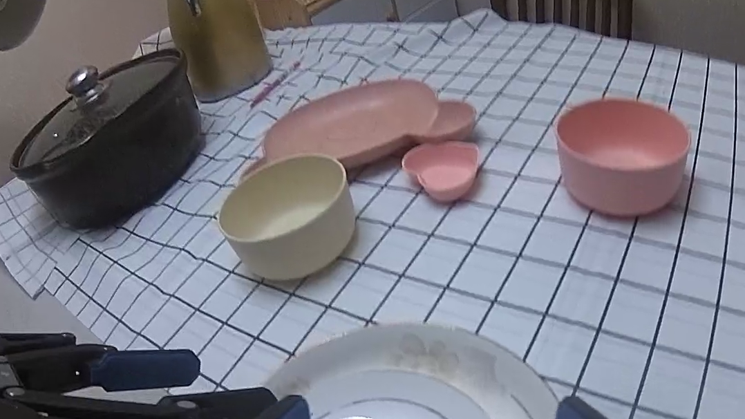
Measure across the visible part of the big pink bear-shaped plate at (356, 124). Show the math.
Real span ≈ 21.5 cm
Edges: (261, 153), (455, 99)
Apparent span = √((455 − 261)² + (153 − 99)²) = 201 px
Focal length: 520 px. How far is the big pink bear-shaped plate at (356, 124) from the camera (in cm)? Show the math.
Depth = focal length × real span ÷ apparent span = 520 × 21.5 ÷ 201 = 55.6 cm
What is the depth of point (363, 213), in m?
0.462
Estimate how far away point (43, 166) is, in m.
0.438
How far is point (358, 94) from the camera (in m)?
0.579
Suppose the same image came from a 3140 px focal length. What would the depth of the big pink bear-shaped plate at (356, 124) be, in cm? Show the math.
Depth = focal length × real span ÷ apparent span = 3140 × 21.5 ÷ 201 = 335.9 cm
